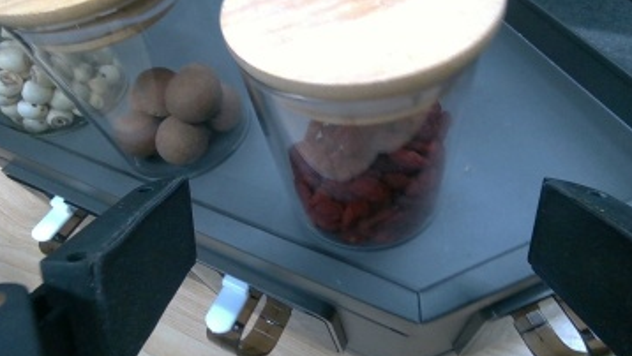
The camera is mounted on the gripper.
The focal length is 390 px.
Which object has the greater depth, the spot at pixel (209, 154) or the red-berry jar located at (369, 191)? The spot at pixel (209, 154)
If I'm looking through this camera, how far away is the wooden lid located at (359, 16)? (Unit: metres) Roughly 0.084 m
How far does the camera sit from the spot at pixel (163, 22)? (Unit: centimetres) Roughly 12.4 cm
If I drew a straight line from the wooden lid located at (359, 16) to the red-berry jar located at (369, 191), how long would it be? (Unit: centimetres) Roughly 4.9 cm
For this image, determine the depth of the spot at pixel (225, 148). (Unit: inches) Roughly 6.8 in
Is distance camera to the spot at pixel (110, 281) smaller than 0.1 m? Yes
